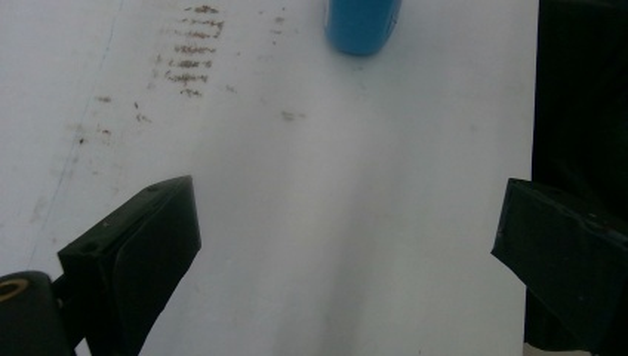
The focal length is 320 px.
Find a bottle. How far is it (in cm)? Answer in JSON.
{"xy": [362, 25], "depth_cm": 19.7}
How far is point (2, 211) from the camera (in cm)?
20.0
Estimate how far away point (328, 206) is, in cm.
20.1
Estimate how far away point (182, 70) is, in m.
0.222
